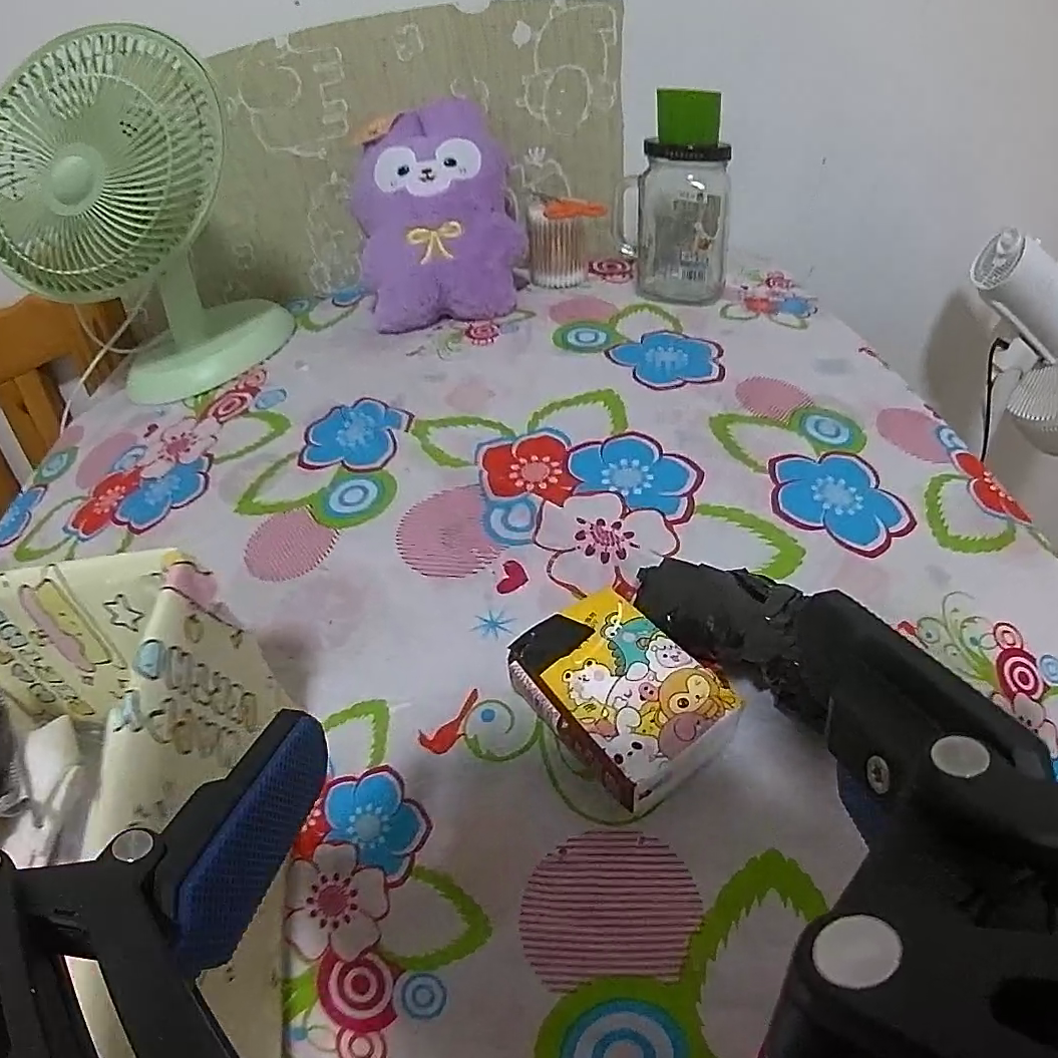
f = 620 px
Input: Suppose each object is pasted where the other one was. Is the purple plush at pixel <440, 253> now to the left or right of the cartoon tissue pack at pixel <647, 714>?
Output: Right.
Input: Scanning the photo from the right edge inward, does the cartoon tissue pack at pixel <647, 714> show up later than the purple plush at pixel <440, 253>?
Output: No.
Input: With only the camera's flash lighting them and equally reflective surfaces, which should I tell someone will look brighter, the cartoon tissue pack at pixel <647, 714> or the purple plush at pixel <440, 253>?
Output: The cartoon tissue pack.
